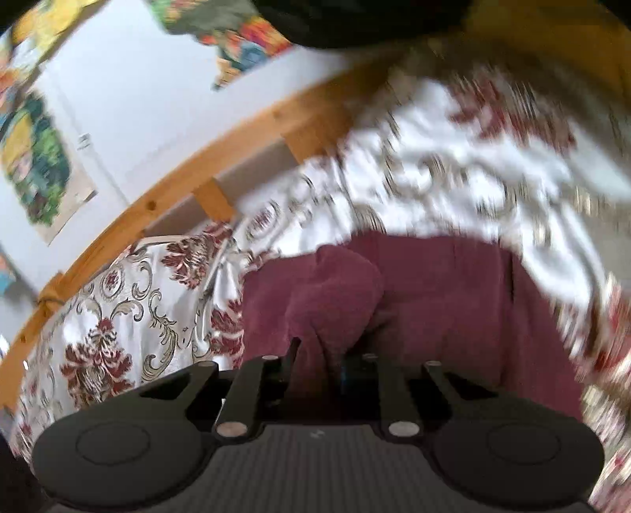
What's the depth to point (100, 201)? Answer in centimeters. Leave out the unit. 51.1
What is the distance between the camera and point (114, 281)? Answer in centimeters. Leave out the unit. 45.9
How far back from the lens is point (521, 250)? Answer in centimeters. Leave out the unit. 18.3
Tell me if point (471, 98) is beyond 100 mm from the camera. yes
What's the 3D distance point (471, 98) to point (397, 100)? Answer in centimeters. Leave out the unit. 11.4
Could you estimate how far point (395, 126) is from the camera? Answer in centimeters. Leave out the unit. 32.3
